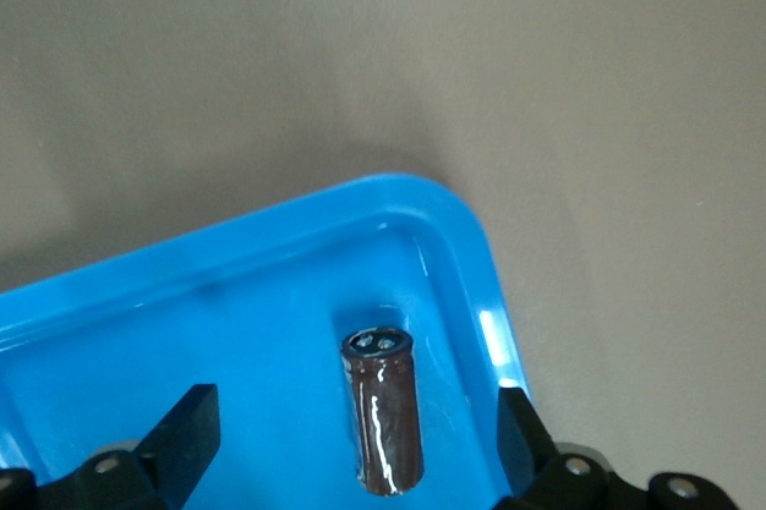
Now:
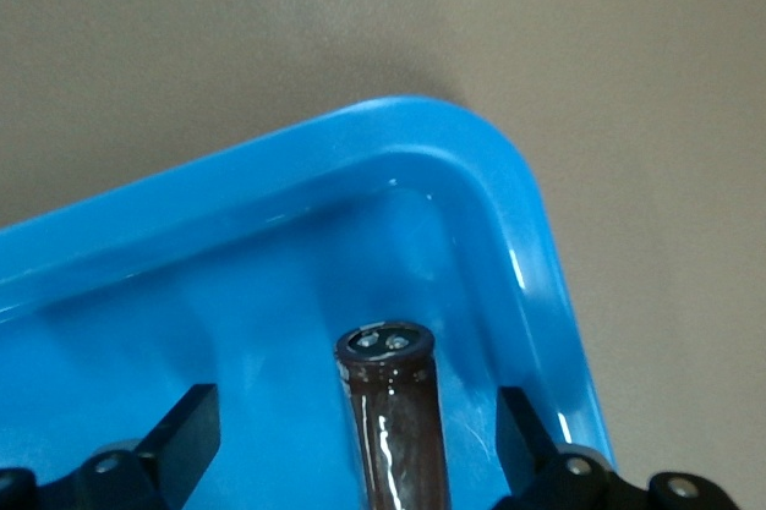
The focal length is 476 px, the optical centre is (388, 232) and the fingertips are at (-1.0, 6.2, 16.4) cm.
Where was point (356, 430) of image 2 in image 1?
[355, 406]
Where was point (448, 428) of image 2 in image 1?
[423, 407]
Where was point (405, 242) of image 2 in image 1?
[393, 271]
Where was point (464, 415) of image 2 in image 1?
[436, 398]
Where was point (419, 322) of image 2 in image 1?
[402, 328]
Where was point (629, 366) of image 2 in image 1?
[562, 363]
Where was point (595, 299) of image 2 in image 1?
[537, 316]
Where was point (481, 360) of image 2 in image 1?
[448, 358]
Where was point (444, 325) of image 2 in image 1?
[421, 332]
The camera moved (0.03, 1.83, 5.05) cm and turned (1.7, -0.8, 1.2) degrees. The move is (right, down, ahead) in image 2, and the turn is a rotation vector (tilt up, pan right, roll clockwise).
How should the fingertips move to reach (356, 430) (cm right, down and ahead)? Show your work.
Same point in image 1: (355, 406)
Lens distortion: small
Without the rotation = (355, 406) rotated by (-1.7, 0.8, -1.2) degrees = (365, 423)
Parallax in x = 365 − 356 = 9 px, too small to triangulate
Estimated depth ≈ 13.7 cm
Right of the camera = (x − centre x) × depth / focal length = (356 − 388) × 13.7 / 476 = -0.9 cm
Down from the camera = (y − centre y) × depth / focal length = (430 − 232) × 13.7 / 476 = 5.7 cm
Offset = (right, down, depth) − fingertips = (-0.9, 5.7, 13.7) − (-1.0, 6.2, 16.4) = (0.1, -0.5, -2.7) cm
Would closing now pinch that exact spot? maybe
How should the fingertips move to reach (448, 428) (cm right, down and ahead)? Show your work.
Same point in image 1: (423, 407)
Lens distortion: small
Without the rotation = (423, 407) rotated by (-1.7, 0.8, -1.2) degrees = (434, 423)
Parallax in x = 434 − 448 = -14 px
Pixels from centre = 434 − 388 = 46 px
Depth = (focal length × move right − pixels from centre × move ahead) / parallax = (476 × 0.03 − 46 × 5.05) / (-14) = (14.28 − 232.3) / (-14) = -218.02 / (-14) = 15.6 cm
Right of the camera = (x − centre x) × depth / focal length = (448 − 388) × 15.6 / 476 = 2.0 cm
Down from the camera = (y − centre y) × depth / focal length = (428 − 232) × 15.6 / 476 = 6.4 cm
Offset = (right, down, depth) − fingertips = (2.0, 6.4, 15.6) − (-1.0, 6.2, 16.4) = (3.0, 0.2, -0.8) cm
Would closing now pinch that exact spot? maybe
